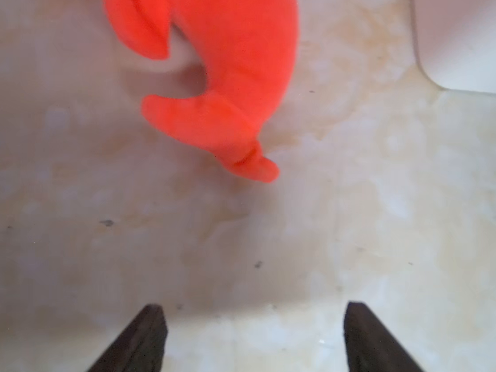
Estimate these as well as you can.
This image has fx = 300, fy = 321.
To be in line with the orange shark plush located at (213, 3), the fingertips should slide 17 mm left.
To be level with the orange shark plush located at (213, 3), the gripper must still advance 78 mm.
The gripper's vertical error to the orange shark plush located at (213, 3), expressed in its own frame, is 83 mm up.
